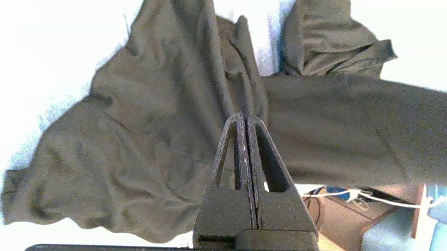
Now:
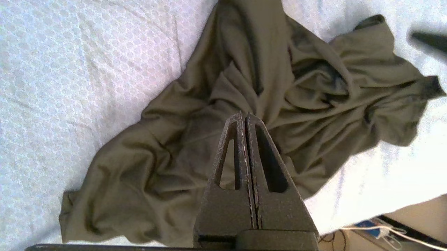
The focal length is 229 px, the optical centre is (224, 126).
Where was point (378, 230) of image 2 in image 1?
[348, 194]
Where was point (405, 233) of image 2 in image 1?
[371, 194]
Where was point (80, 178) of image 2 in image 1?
[24, 160]
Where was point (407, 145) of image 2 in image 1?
hidden
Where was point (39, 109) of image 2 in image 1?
out of view
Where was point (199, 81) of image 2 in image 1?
[149, 46]
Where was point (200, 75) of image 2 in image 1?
[149, 42]
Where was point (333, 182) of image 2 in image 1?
hidden
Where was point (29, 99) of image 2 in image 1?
out of view
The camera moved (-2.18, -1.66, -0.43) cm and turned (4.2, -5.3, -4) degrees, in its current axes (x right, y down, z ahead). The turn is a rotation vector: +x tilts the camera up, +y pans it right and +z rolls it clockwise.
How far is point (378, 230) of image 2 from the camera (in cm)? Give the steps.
Match in image 1: (348, 194)
Lens distortion: small
With the camera's turn undone = (348, 194) rotated by (-4.2, 5.3, 4) degrees = (375, 227)
Disparity in x = 375 − 378 = -3 px, too small to triangulate
Estimated depth ≈ 113.4 cm
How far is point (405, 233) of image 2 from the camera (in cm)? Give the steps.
Match in image 1: (371, 194)
Lens distortion: small
With the camera's turn undone = (371, 194) rotated by (-4.2, 5.3, 4) degrees = (401, 230)
Disparity in x = 401 − 405 = -4 px, too small to triangulate
Estimated depth ≈ 104.6 cm
